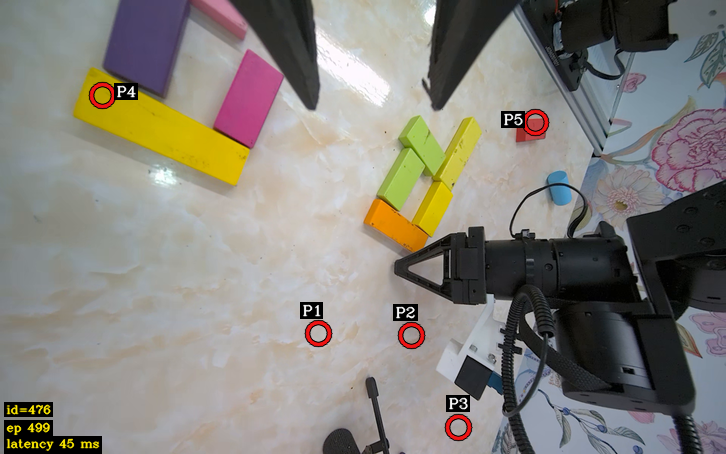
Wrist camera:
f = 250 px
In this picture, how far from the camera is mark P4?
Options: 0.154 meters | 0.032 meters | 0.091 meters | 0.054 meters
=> 0.154 meters
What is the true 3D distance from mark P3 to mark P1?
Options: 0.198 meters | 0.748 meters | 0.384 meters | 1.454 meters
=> 0.384 meters
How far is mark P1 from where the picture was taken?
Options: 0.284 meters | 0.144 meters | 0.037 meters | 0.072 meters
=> 0.284 meters
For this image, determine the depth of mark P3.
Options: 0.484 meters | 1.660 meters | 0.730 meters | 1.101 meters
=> 0.484 meters
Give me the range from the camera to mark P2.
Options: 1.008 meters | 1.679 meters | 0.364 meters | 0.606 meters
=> 0.364 meters
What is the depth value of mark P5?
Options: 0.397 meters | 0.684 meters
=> 0.397 meters
